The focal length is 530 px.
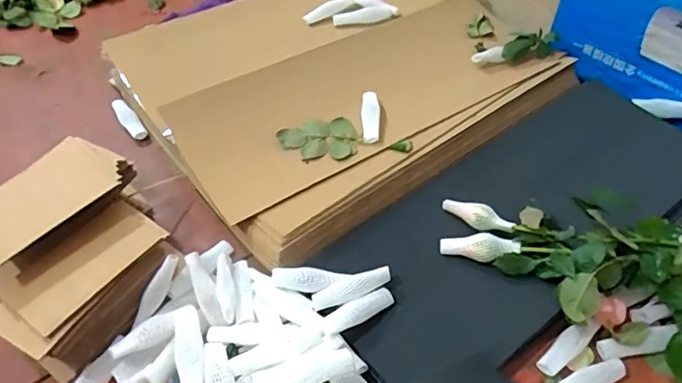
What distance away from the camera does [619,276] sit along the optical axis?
1.820 feet

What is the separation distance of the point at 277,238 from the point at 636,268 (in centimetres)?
37.7

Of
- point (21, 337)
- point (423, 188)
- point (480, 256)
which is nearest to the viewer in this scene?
point (21, 337)

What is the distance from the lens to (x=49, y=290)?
511mm

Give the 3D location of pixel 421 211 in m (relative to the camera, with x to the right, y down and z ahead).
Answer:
(0.097, 0.024, 0.636)

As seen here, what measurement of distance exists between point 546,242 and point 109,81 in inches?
27.76

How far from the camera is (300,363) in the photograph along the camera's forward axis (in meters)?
0.487

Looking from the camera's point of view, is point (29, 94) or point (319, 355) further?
point (29, 94)

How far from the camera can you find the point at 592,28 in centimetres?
83.0

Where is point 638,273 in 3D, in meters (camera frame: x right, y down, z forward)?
(0.306, 0.084, 0.546)

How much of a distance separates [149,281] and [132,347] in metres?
0.068

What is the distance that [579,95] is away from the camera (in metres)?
0.806

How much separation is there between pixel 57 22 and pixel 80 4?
0.188ft

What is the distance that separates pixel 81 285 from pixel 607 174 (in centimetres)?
72.4

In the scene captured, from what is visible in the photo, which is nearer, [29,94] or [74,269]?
[74,269]

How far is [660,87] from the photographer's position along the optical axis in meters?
0.777

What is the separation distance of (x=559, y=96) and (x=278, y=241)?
0.490 meters

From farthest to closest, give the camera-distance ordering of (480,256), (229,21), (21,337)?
(229,21) > (480,256) > (21,337)

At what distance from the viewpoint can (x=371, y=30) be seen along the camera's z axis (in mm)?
847

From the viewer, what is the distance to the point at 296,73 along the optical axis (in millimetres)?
814

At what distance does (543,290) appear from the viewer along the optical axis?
1.849 feet

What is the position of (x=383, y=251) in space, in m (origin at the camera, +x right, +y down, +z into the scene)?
(0.048, 0.067, 0.597)

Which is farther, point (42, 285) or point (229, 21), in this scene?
point (229, 21)
